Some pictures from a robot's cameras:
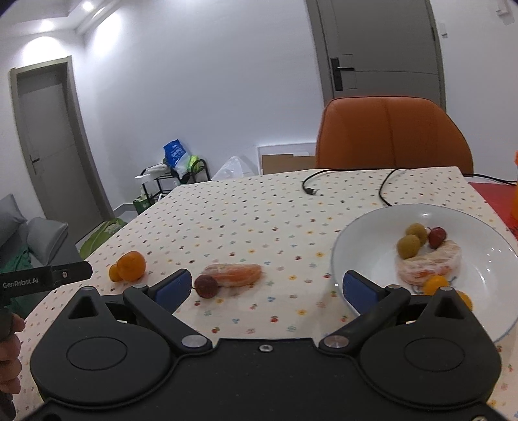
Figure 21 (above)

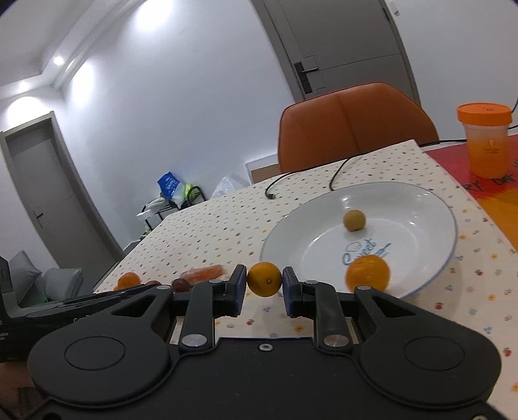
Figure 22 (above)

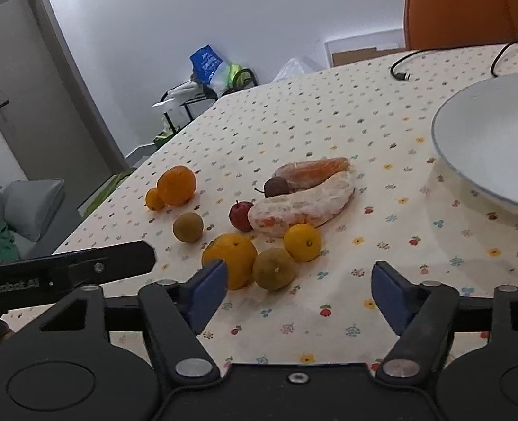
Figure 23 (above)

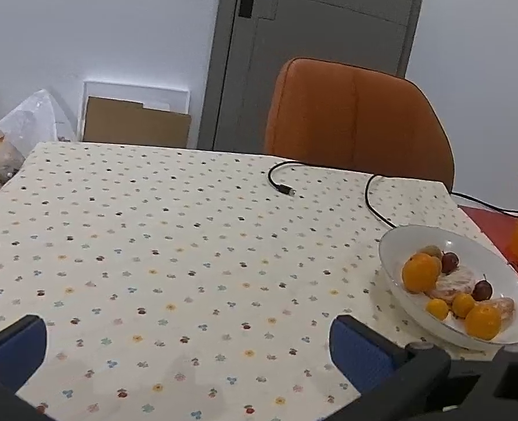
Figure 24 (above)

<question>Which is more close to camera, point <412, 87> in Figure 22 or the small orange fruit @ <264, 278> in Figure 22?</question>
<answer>The small orange fruit @ <264, 278> in Figure 22</answer>
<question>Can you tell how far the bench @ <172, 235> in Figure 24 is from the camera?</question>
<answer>455 mm</answer>
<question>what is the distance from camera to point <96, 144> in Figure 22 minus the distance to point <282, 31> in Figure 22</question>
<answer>763 mm</answer>
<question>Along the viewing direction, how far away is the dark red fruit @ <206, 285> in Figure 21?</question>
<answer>241 mm</answer>
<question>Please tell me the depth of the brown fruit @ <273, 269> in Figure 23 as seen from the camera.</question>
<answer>218 mm</answer>
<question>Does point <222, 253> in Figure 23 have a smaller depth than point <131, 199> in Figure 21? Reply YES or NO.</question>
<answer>YES</answer>
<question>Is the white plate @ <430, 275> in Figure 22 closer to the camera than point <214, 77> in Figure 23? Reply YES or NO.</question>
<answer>YES</answer>
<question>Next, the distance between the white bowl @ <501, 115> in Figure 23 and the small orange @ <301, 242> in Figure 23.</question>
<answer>210 mm</answer>
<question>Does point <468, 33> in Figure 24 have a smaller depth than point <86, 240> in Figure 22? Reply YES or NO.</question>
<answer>YES</answer>
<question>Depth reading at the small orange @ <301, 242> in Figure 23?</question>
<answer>228 mm</answer>
